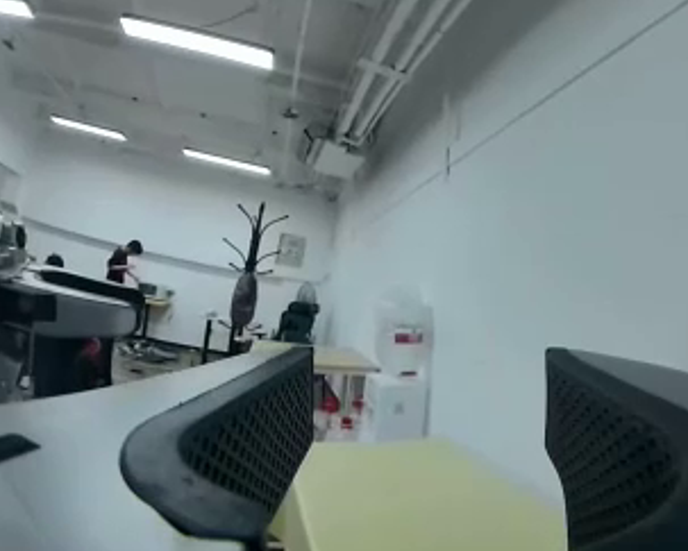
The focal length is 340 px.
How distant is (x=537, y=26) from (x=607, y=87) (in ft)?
2.22

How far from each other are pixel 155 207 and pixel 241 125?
2.17 m

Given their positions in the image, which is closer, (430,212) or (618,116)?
(618,116)

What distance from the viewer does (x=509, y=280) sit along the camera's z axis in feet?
4.36

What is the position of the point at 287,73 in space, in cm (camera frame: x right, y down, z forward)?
(-69.3, -207.0, 326.3)

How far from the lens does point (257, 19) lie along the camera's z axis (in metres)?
2.64

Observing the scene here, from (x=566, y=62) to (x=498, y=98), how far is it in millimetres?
517

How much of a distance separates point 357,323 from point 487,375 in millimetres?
2338

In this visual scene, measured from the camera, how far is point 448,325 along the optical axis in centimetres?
182.4

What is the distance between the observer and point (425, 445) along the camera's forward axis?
127.6 cm

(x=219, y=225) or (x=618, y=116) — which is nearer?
(x=618, y=116)

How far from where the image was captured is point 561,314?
103.1 centimetres

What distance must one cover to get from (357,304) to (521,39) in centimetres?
304.6

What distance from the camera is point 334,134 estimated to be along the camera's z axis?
11.425 ft

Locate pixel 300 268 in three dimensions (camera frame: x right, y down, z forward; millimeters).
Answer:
(-735, -108, 6063)

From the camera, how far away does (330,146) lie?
140.70 inches

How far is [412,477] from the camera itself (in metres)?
1.02

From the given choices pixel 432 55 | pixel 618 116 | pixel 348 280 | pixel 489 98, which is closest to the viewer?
pixel 618 116

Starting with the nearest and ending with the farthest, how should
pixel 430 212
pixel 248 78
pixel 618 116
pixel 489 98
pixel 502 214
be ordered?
pixel 618 116, pixel 502 214, pixel 489 98, pixel 430 212, pixel 248 78

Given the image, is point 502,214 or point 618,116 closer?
point 618,116

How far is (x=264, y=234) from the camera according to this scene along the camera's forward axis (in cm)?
591.5

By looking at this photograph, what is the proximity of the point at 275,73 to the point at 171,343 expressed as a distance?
14.626 ft

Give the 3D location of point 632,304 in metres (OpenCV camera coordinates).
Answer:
(0.776, 0.130, 0.757)
